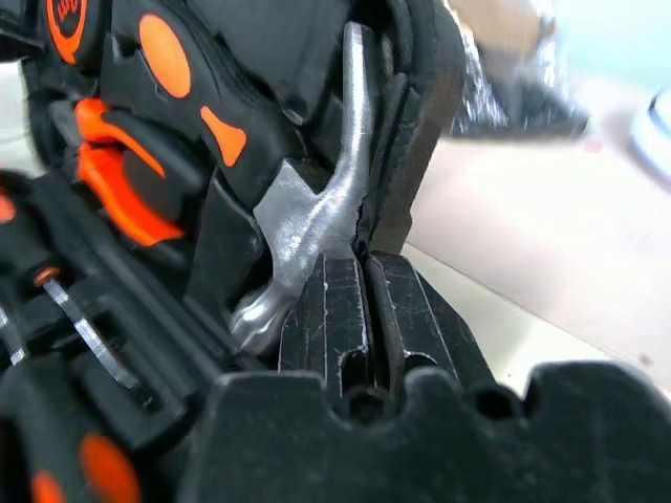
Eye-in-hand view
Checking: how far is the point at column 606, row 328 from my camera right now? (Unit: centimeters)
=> 20.2 centimeters.
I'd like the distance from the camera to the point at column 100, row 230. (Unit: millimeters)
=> Estimated at 192 millimeters.
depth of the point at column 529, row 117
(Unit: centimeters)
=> Roughly 34.1 centimeters.
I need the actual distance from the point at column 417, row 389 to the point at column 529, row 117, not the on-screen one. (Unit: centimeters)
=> It's about 34.6 centimeters.
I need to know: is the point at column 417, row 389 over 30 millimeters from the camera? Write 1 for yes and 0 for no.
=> 1
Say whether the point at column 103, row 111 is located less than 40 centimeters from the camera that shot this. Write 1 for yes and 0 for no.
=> 1
